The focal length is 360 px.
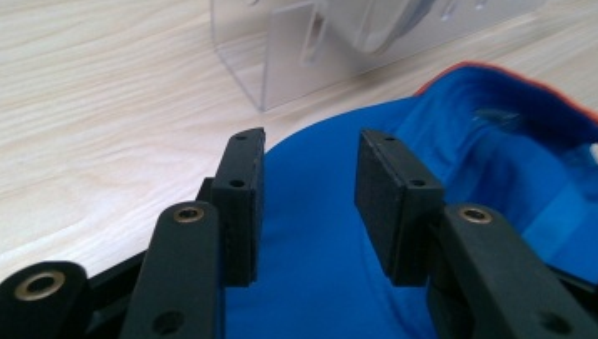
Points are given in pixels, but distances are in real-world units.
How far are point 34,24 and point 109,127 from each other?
0.357 ft

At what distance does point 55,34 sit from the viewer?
0.227m

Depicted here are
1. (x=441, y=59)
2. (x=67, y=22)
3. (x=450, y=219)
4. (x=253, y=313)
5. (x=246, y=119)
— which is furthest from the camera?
(x=441, y=59)

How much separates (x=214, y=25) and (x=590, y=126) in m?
0.219

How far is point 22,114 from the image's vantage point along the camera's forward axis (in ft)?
0.621

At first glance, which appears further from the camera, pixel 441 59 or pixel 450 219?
pixel 441 59

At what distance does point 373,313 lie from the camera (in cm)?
15.6

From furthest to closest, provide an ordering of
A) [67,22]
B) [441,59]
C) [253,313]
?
1. [441,59]
2. [67,22]
3. [253,313]

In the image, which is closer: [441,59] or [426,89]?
[426,89]

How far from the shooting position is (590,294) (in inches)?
2.66

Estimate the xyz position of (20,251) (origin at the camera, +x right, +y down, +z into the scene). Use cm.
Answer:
(-12.0, 3.5, 15.1)

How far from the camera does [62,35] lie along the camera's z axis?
0.744 feet

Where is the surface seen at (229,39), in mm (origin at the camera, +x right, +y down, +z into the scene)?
(-48, -89, 244)

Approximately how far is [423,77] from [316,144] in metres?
0.142

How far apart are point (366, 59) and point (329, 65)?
33 mm

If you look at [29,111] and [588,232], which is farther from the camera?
[29,111]

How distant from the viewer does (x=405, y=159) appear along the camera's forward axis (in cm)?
9.2

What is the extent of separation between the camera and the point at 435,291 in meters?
0.079

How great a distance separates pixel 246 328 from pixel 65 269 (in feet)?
0.301

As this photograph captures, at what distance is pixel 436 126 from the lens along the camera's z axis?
6.68 inches

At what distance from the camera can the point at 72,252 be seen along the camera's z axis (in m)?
0.154

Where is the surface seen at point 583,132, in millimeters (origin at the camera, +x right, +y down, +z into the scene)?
(153, -20, 198)

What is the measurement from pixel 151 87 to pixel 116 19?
73 mm
